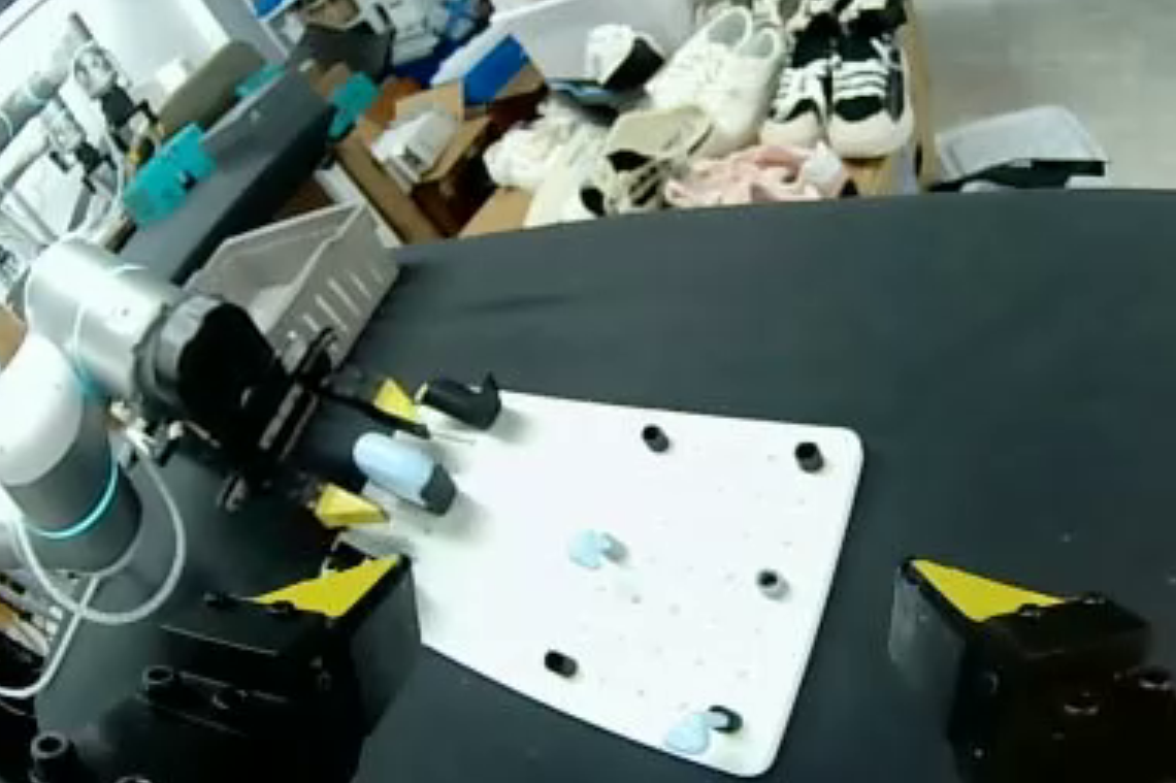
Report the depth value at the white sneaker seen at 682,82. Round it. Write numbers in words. ninety-six centimetres
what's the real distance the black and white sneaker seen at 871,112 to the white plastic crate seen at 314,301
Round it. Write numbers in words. sixty-eight centimetres
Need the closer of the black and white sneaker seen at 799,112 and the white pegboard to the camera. the white pegboard
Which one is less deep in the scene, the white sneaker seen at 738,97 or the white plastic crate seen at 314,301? the white plastic crate
